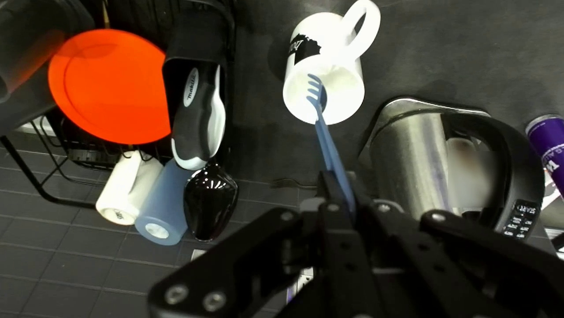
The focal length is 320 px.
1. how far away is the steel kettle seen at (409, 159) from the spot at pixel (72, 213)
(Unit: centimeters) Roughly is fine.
approx 57 centimeters
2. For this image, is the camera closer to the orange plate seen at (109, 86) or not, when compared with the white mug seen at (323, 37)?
no
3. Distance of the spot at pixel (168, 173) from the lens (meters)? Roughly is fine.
It's about 0.52 meters away.
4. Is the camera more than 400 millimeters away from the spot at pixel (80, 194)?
yes
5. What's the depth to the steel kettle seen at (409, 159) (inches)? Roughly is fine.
That's 18 inches.
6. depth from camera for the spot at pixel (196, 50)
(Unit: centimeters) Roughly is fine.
Around 28 centimeters.
